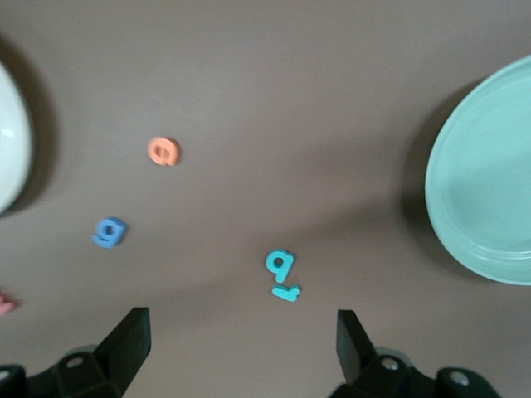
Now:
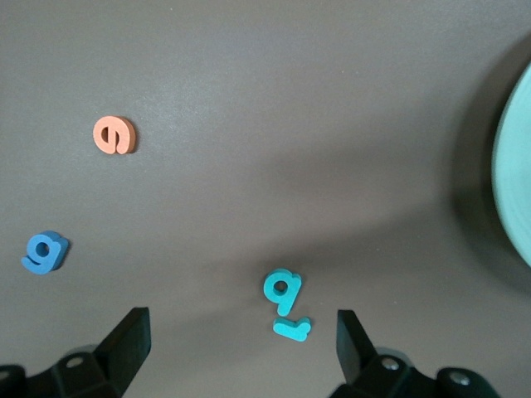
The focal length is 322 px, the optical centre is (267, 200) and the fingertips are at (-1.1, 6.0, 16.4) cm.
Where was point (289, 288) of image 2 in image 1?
[285, 263]
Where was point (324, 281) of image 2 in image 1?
[310, 259]
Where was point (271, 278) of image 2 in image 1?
[272, 255]
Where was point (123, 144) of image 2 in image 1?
[169, 157]
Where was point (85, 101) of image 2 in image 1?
[143, 125]
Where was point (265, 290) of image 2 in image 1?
[267, 264]
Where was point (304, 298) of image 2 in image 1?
[295, 271]
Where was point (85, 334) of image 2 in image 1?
[136, 292]
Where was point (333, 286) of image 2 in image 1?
[316, 262]
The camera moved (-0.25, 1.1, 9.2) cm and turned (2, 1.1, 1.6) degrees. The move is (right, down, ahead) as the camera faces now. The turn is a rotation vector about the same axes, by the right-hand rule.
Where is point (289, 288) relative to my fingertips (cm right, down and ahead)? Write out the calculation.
Match in image 1: (285, 263)
Lens distortion: small
Without the rotation = (285, 263) rotated by (-2, -1.1, -1.6) degrees = (281, 274)
Parallax in y = 274 − 288 = -14 px
Pixels from centre = 274 − 200 = 74 px
Depth = (focal length × move down − pixels from centre × move ahead) ÷ parallax = (322 × 1.1 − 74 × 9.2) ÷ (-14) = (354.2 − 680.8) ÷ (-14) = -326.6 ÷ (-14) = 23.3 cm
Right of the camera = (x − centre x) × depth ÷ focal length = (289 − 267) × 23.3 ÷ 322 = 1.6 cm
Down from the camera = (y − centre y) × depth ÷ focal length = (288 − 200) × 23.3 ÷ 322 = 6.4 cm
From the fingertips = (right, down, depth) − fingertips = (1.6, 6.4, 23.3) − (-1.1, 6.0, 16.4) = (2.7, 0.4, 6.9) cm
Would the fingertips close on that exact spot? no
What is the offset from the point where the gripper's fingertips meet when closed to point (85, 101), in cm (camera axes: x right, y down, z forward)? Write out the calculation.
Match in image 1: (143, 125)
Lens distortion: small
Without the rotation = (143, 125) rotated by (-2, -1.1, -1.6) degrees = (135, 140)
Parallax in x = 135 − 85 = 50 px
Pixels from centre = 135 − 267 = -132 px
Depth = (focal length × move right − pixels from centre × move ahead) ÷ parallax = (322 × (-0.25) − (-132) × 9.2) ÷ 50 = (-80.5 − (-1214.4)) ÷ 50 = 1133.9 ÷ 50 = 22.7 cm
Right of the camera = (x − centre x) × depth ÷ focal length = (85 − 267) × 22.7 ÷ 322 = -12.8 cm
Down from the camera = (y − centre y) × depth ÷ focal length = (101 − 200) × 22.7 ÷ 322 = -7.0 cm
From the fingertips = (right, down, depth) − fingertips = (-12.8, -7.0, 22.7) − (-1.1, 6.0, 16.4) = (-11.7, -13.0, 6.3) cm
Would the fingertips close on that exact spot? no
